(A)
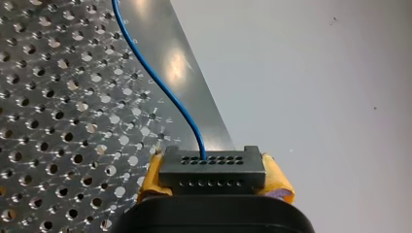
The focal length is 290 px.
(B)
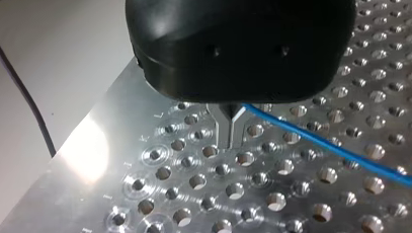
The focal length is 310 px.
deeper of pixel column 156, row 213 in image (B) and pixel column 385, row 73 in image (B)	Pixel column 385, row 73 in image (B).
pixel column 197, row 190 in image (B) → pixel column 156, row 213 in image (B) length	1 in.
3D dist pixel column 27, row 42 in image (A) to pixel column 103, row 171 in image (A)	5 in.
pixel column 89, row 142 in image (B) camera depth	7 in.
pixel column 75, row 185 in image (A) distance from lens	9 in.
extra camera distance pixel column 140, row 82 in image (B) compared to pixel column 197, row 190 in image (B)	3 in.
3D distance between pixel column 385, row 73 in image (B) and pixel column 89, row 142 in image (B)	7 in.
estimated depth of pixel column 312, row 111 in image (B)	7 in.
